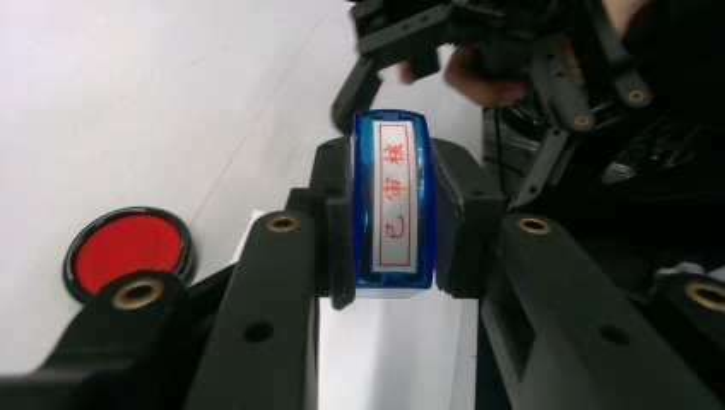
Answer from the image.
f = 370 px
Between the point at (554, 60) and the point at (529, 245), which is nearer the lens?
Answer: point at (529, 245)
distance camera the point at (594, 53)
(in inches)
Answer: 6.4
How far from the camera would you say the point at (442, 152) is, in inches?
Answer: 4.3
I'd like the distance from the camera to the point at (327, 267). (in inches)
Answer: 3.6
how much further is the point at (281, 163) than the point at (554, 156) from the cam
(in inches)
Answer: 5.4
